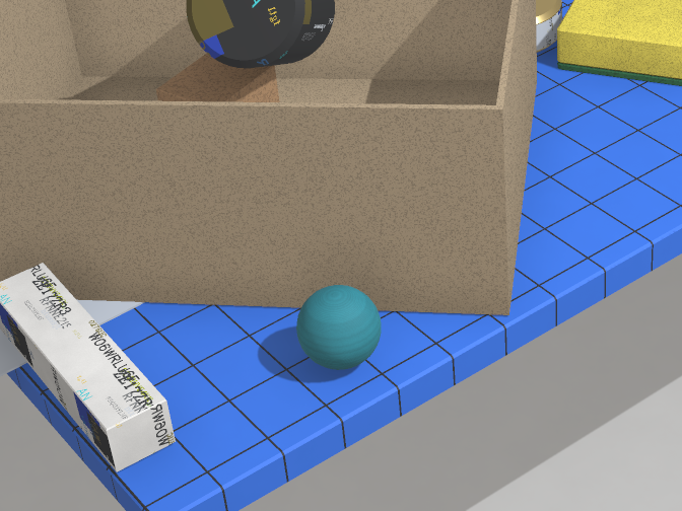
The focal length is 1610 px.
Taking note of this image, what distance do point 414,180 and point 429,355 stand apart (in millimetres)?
123

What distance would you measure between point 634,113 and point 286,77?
0.296 meters

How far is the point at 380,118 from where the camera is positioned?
1028 millimetres

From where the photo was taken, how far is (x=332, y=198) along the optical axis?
3.526ft

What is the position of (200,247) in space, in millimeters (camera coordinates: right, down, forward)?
(-98, -5, 1120)

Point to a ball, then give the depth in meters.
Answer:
(338, 326), 1.051 meters

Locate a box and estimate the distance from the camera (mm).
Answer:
[82,367], 1052 mm

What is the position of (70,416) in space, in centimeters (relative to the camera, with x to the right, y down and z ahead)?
(-18.1, 10.7, 107.6)

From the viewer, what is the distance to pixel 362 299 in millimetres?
1065

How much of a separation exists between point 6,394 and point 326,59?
96.2cm

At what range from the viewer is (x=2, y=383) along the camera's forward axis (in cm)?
216.1

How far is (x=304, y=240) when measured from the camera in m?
1.101

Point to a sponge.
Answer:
[634, 39]

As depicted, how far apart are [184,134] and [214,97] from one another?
0.176m

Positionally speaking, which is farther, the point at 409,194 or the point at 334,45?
the point at 334,45

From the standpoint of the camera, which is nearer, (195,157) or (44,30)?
(195,157)

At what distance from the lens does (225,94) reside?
1234 mm

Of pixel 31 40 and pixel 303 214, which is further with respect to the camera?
pixel 31 40

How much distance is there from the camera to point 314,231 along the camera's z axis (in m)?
1.095

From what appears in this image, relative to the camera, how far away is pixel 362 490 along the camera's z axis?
6.398ft
